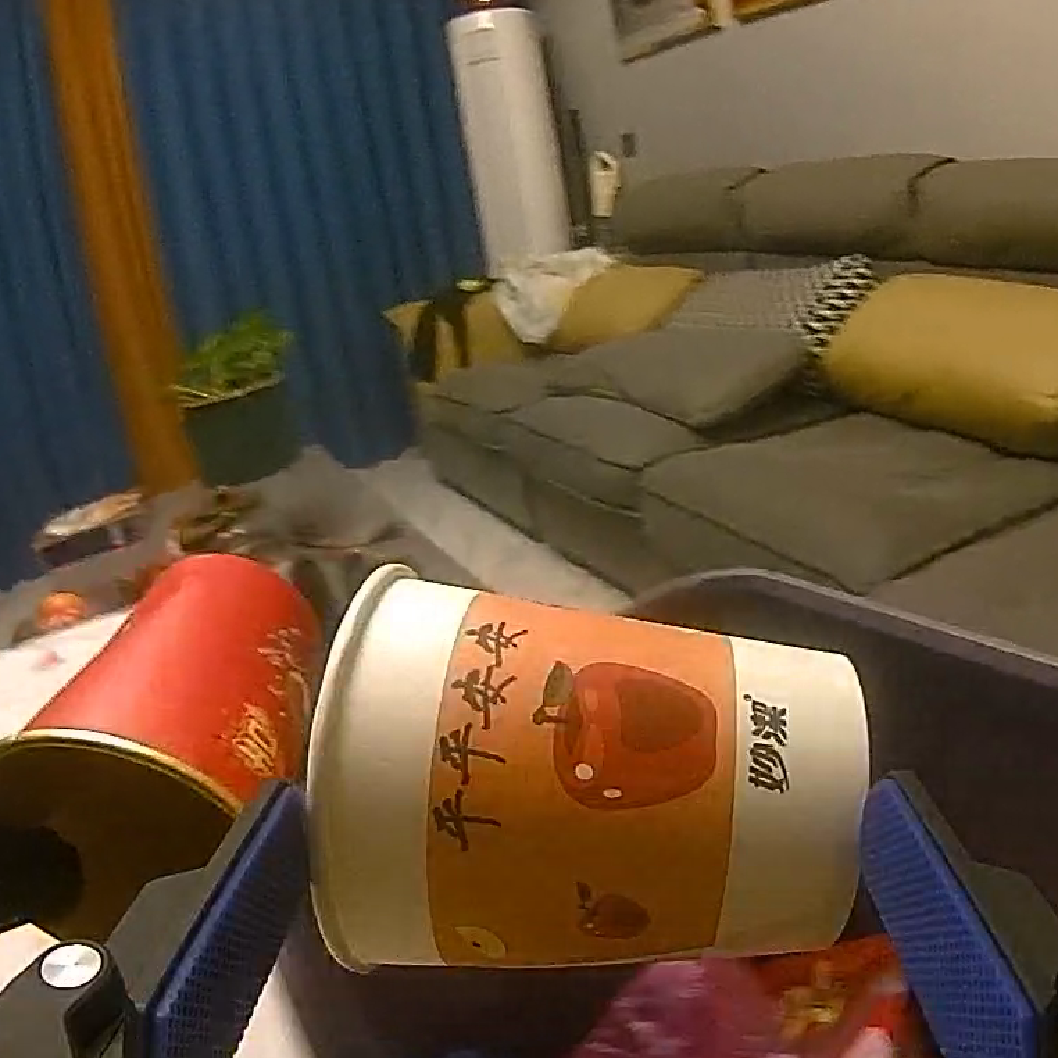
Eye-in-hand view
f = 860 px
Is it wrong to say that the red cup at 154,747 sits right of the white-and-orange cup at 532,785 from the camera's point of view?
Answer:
yes
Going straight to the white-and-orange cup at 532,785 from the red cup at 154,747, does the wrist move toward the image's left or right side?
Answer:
right
